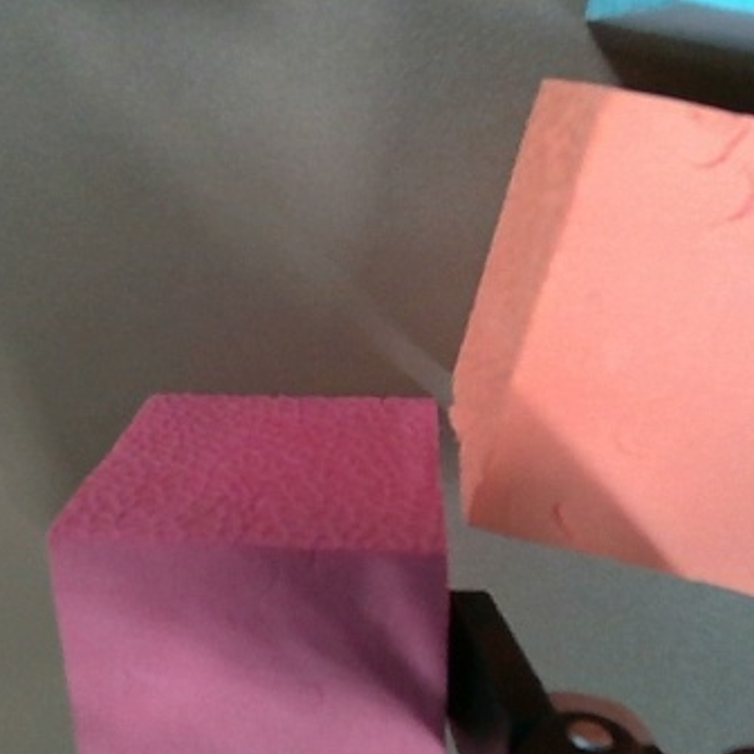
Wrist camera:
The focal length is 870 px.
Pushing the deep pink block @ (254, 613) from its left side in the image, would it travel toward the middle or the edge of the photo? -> the middle
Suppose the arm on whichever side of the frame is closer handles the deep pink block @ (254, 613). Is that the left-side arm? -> yes
